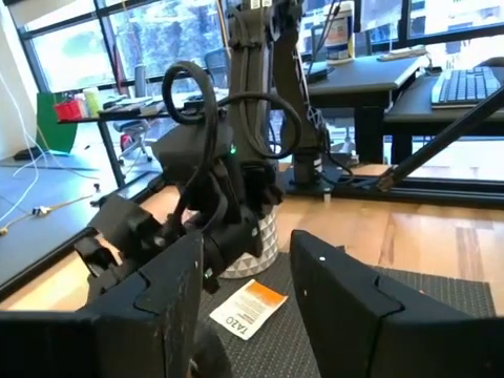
[request] How much is the width of the white-and-orange sachet in inches? Format: JSON
[reply] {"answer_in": 3.2}
[request] How much distance separates the camera from the white-and-orange sachet in inches? Format: JSON
[reply] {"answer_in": 17.4}
